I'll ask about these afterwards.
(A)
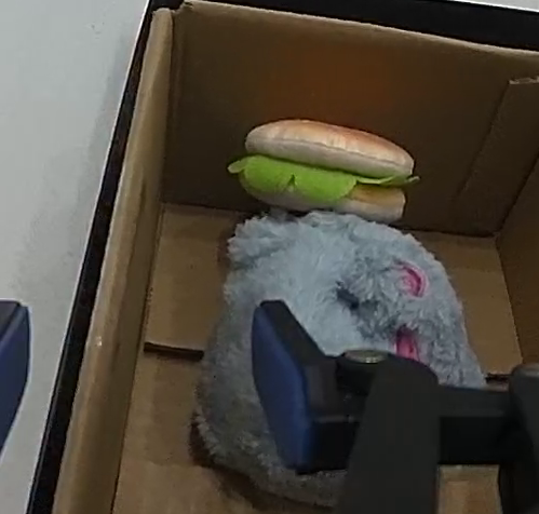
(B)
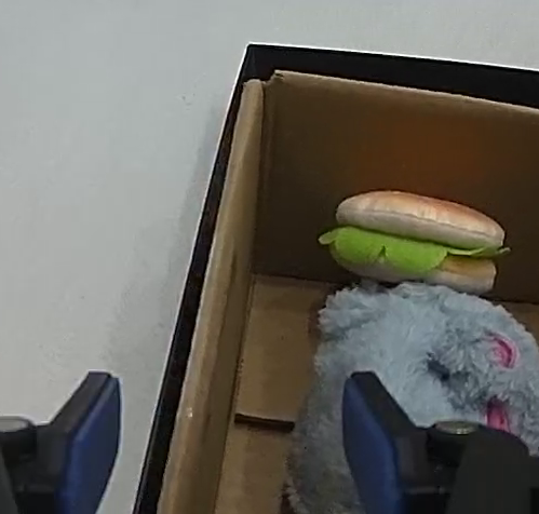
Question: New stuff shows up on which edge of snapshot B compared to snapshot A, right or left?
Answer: left

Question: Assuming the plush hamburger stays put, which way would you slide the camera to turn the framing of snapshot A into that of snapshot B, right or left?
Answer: left

